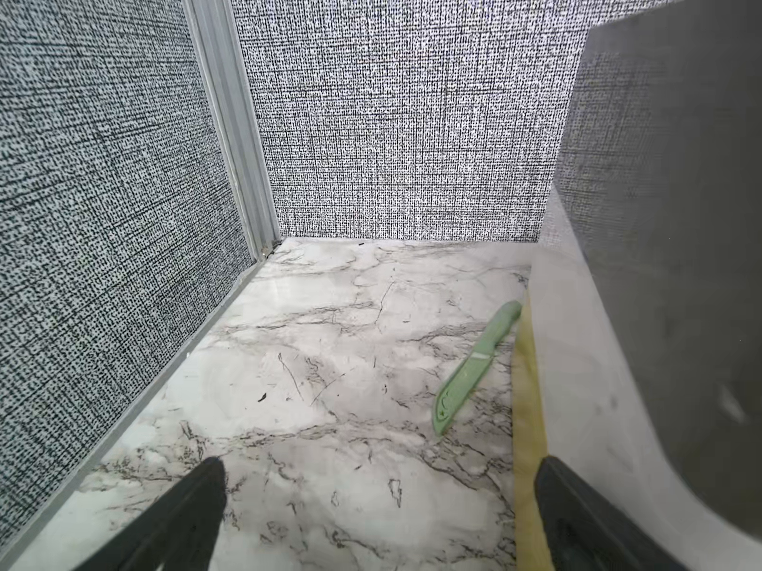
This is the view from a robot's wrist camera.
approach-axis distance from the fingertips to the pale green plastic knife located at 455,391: 12.4 centimetres
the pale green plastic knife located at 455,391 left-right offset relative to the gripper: 6.5 centimetres to the right
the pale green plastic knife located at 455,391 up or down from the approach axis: down
